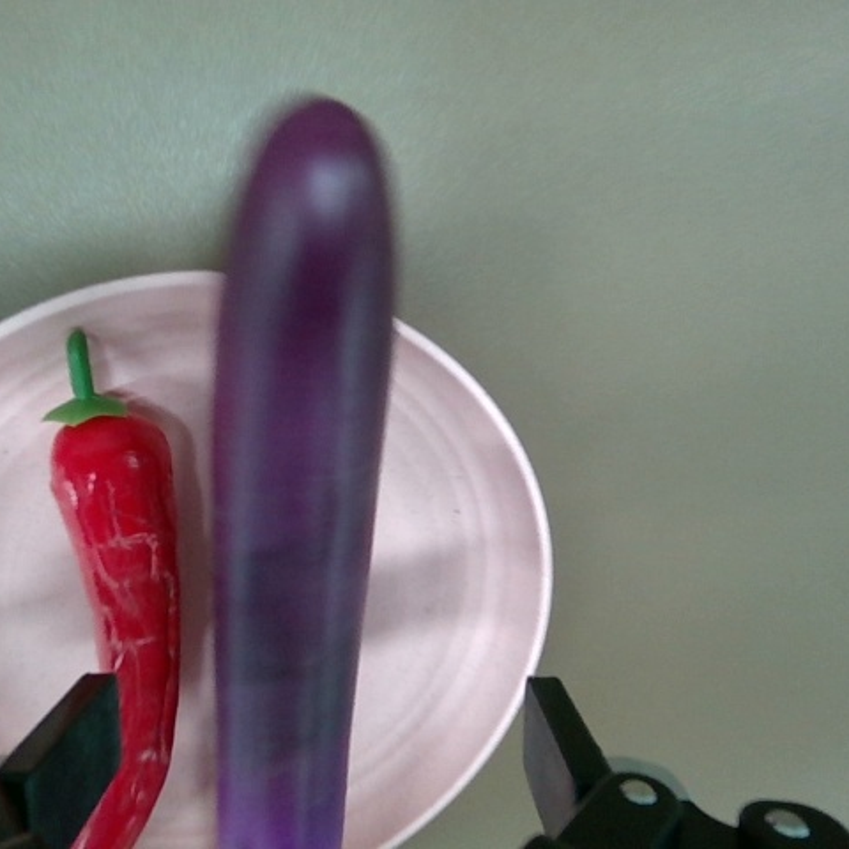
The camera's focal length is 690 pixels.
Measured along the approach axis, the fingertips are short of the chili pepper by 12mm.
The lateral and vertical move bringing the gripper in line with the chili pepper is 52mm to the left and 27mm up.
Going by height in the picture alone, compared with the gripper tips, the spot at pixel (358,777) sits lower.
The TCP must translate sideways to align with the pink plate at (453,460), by 36mm to the right.
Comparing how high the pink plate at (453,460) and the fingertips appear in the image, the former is higher.
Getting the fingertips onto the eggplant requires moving 7mm to the left, 48mm up and 18mm forward.
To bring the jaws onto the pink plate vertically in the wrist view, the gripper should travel 50mm up.
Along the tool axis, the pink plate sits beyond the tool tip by 44mm.
